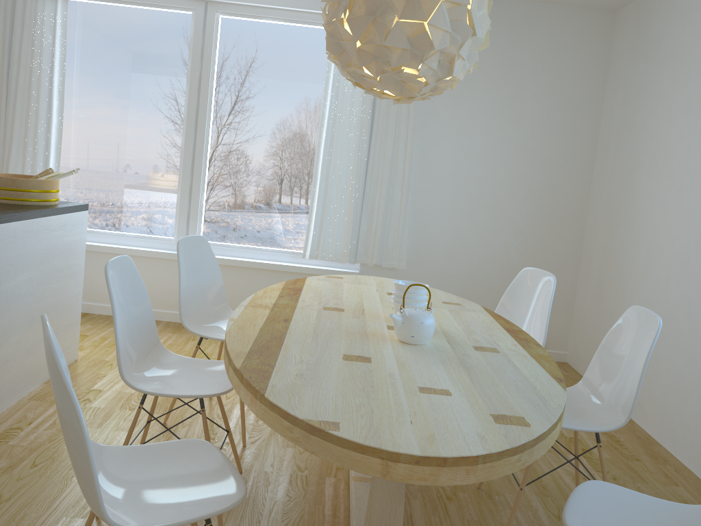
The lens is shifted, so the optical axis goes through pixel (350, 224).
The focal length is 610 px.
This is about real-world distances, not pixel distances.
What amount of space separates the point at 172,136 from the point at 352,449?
381 cm

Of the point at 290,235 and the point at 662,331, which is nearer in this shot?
the point at 662,331

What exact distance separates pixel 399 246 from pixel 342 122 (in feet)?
3.34

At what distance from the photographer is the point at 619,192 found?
13.7 feet

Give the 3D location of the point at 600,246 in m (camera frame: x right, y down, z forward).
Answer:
(1.81, 0.16, 4.39)

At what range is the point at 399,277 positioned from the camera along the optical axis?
4701mm

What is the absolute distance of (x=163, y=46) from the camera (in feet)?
15.2

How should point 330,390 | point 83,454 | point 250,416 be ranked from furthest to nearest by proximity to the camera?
point 250,416, point 330,390, point 83,454

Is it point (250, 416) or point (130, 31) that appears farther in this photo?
point (130, 31)

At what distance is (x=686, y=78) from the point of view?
3.47 m

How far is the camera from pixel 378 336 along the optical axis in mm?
2198

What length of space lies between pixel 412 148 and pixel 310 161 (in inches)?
31.4

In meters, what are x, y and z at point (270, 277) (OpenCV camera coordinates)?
(-0.62, 0.41, 4.70)

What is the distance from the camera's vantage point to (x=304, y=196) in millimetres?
4735

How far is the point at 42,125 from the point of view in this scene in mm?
4508

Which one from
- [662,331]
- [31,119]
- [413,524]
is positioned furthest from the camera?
[31,119]

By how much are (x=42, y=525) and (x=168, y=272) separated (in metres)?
2.72

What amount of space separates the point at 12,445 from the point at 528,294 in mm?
2550

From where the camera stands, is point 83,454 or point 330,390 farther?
point 330,390

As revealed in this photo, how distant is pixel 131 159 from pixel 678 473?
4114 millimetres

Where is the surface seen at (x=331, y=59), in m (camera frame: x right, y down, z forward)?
(-0.07, -0.64, 2.34)

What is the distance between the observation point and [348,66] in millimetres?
2230

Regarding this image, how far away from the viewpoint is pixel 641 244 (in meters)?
3.79
